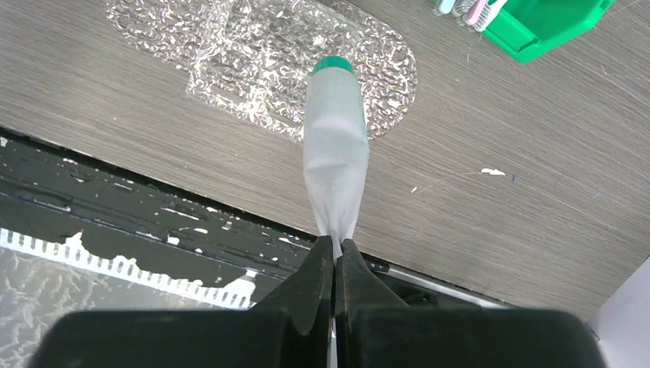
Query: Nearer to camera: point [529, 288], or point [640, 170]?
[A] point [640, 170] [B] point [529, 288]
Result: A
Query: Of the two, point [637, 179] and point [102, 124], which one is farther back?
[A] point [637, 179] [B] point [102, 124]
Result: A
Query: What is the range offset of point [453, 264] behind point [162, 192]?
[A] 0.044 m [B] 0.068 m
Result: B
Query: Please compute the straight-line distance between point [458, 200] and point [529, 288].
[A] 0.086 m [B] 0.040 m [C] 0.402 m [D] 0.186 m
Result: D
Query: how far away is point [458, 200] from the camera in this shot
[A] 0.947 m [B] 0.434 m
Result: B
